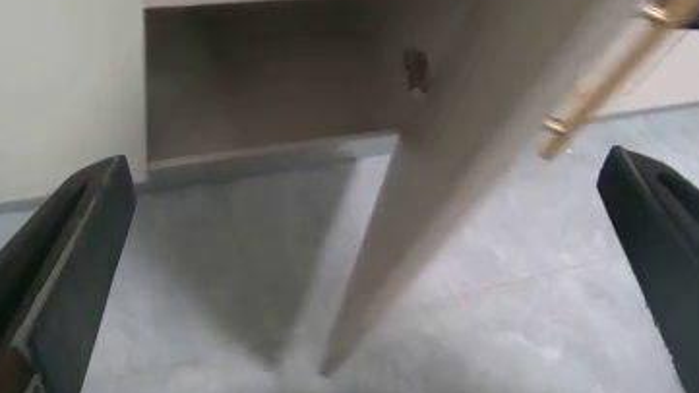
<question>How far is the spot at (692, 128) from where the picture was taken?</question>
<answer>Around 128.9 cm.</answer>
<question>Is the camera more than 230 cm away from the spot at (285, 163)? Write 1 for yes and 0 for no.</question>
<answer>0</answer>
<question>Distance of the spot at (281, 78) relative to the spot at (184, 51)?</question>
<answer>About 13.9 cm apart.</answer>
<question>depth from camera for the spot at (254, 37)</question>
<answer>That's 90.9 cm.</answer>
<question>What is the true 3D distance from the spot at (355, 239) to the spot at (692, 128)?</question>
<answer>~77.8 cm</answer>
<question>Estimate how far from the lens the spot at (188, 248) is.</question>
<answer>I'd say 88.8 cm.</answer>
